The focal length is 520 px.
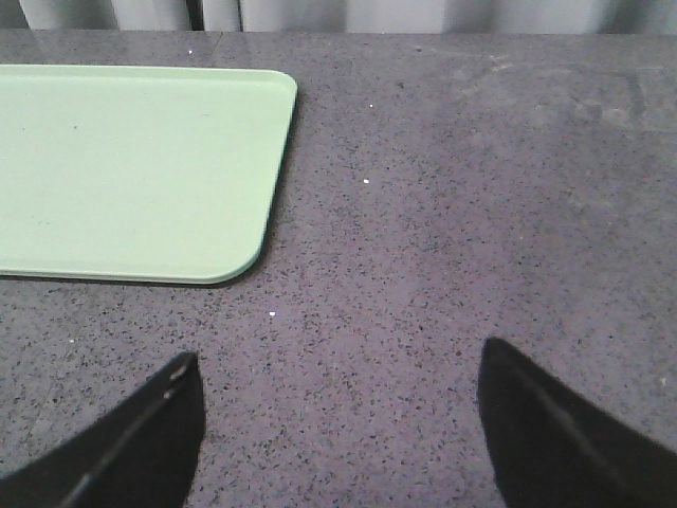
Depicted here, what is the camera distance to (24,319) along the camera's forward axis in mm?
332

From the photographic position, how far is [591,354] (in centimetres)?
30.7

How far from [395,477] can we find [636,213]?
10.50 inches

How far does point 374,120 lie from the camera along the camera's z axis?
47.5 cm

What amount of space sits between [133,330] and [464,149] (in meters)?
0.294

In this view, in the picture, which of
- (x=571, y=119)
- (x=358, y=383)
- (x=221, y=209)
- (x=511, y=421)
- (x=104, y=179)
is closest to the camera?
(x=511, y=421)

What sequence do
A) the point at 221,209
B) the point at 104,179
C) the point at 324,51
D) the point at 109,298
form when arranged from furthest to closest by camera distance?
the point at 324,51 → the point at 104,179 → the point at 221,209 → the point at 109,298

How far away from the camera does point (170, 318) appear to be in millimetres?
331

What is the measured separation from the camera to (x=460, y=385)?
0.295 metres

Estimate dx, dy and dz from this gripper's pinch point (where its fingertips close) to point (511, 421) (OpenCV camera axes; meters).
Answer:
(0.029, 0.001, -0.020)

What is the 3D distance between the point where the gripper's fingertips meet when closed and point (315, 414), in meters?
0.181

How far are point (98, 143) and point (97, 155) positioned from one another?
0.016 meters

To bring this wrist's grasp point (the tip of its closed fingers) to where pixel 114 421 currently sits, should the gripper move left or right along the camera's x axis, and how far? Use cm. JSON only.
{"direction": "left", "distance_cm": 3.8}

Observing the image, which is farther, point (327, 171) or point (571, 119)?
point (571, 119)

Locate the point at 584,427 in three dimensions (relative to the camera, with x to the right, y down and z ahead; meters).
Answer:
(0.037, 0.027, 0.078)

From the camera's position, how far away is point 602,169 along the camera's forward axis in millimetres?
420

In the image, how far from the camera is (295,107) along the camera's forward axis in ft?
1.613

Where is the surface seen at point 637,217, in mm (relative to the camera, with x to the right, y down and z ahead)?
(220, -18, 383)

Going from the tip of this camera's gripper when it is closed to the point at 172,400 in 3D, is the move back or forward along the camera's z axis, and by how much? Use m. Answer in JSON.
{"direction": "back", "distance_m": 0.023}

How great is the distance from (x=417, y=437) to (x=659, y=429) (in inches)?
5.04

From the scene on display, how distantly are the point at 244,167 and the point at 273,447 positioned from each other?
233 mm

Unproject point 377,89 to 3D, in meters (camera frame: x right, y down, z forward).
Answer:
(0.041, -0.149, 0.510)

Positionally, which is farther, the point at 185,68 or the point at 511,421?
the point at 185,68

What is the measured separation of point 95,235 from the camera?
0.379 m

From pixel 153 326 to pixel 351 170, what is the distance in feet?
0.642

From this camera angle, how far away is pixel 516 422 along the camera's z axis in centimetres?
9.4

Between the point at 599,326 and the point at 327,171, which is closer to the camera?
the point at 599,326
